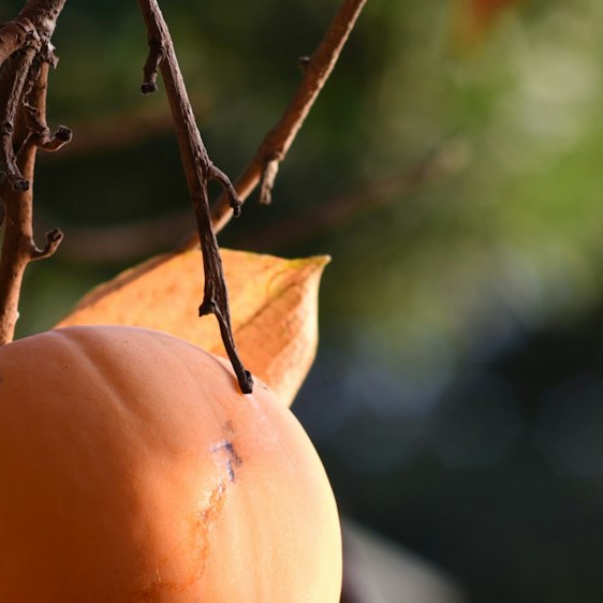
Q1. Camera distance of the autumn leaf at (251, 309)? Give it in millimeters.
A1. 388mm

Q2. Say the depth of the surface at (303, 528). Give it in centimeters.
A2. 34.7cm

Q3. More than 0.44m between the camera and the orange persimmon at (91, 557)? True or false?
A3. false

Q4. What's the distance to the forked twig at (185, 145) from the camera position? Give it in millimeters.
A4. 334mm

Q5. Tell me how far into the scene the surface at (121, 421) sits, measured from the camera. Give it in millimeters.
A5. 332mm

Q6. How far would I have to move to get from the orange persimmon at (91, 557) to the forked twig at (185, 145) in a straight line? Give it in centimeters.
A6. 6.1cm

